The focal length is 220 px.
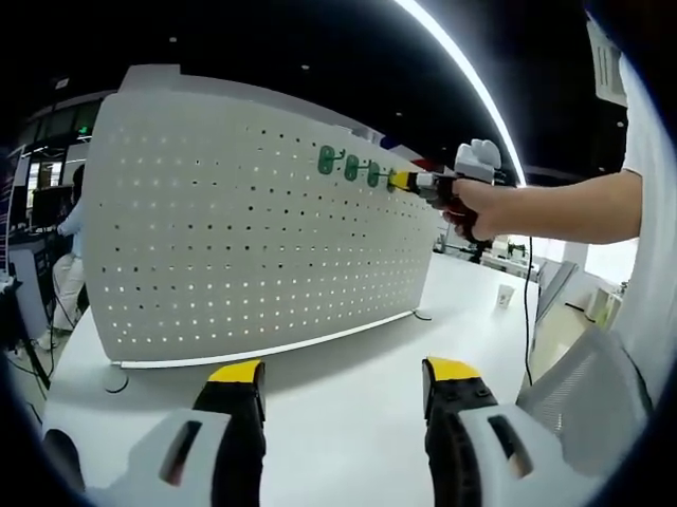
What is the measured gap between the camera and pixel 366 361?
36.2cm

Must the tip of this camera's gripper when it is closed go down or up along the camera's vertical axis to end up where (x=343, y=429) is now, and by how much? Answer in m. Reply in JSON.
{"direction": "down", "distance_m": 0.156}

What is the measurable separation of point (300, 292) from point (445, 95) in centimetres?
326.9

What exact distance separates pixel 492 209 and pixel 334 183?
0.777ft

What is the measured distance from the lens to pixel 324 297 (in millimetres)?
382

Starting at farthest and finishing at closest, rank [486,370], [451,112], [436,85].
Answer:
[451,112], [436,85], [486,370]

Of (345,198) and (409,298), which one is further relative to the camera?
(409,298)

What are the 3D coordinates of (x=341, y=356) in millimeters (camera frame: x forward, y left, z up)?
(368, 2, -172)

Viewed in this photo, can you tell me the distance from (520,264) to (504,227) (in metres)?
3.637

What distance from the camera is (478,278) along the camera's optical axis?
1184 millimetres

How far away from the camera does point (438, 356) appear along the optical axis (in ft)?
1.286

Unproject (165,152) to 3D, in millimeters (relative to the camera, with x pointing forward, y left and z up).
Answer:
(176, 204, 122)

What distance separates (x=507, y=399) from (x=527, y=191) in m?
0.336

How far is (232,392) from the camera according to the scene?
7.4cm

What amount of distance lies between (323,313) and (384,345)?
144mm

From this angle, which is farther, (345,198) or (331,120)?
(331,120)

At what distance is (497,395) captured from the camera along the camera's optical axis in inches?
10.28

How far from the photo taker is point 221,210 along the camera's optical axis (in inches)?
9.56

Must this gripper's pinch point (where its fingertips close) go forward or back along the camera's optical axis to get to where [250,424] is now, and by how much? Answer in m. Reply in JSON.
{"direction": "back", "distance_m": 0.064}

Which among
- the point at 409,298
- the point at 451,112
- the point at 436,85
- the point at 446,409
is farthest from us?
the point at 451,112

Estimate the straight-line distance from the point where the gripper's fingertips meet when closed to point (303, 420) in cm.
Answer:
18.0

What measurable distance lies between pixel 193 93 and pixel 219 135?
74 millimetres

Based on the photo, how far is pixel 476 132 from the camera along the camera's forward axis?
292.2 centimetres

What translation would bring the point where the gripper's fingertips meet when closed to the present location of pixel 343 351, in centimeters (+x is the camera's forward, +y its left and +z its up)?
(26.1, -0.5, -11.9)

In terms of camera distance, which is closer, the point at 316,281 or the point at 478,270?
the point at 316,281

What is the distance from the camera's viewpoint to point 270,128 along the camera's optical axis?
247mm

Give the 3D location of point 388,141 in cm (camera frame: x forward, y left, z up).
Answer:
(381.5, -89.5, 225.7)
